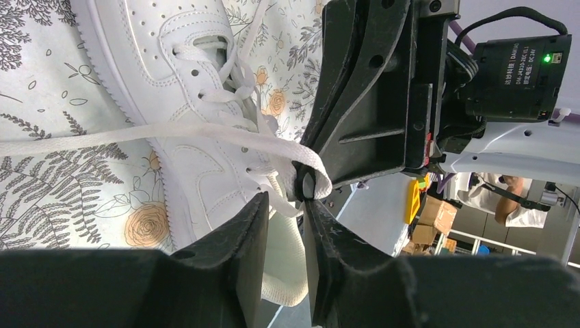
Is pixel (550,113) farther from the camera than pixel (468,218)? Reply YES or NO. Answer: NO
Distance from camera to pixel (85,215) minus distance to pixel (336,47): what is it? Answer in centimeters. Just the number. Answer: 4.1
Along the viewing direction, how far away is pixel (163,110)? Answer in centimeters. Just the number. Answer: 17.6
Length of the straight line joining pixel (468,218) and pixel (59,52)? Answer in centimeters. Just the number. Answer: 500.9
distance from camera to pixel (109,81)? Answer in centimeters. Just the number. Answer: 18.7
